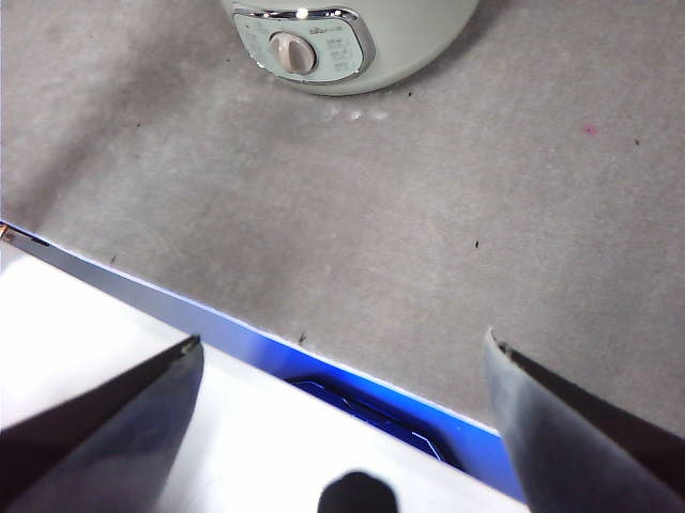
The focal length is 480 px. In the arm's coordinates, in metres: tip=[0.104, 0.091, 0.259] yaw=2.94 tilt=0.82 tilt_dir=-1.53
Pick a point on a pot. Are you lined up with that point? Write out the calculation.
Pot: at (401, 45)
Where the gripper would land if it went straight down: (436, 433)
Offset right in the picture ≈ -0.003 m
Offset up in the picture ≈ 0.294 m
Picture right, in the arm's axes = (cos(yaw), sin(yaw)) = (cos(2.94), sin(2.94)) = (-0.980, 0.200)
Picture up, in the arm's axes = (-sin(yaw), cos(yaw)) = (-0.200, -0.980)
Move = offset right × picture right + offset up × picture up = -0.003 × (-0.980, 0.200) + 0.294 × (-0.200, -0.980) = (-0.056, -0.289) m
New position = tip + move = (0.104, 0.091) + (-0.056, -0.289) = (0.048, -0.198) m
Length of the move = √((-0.056)² + (-0.289)²) = 0.294 m
Lined up (within 0.02 m)? 0.294 ≥ 0.02, so no
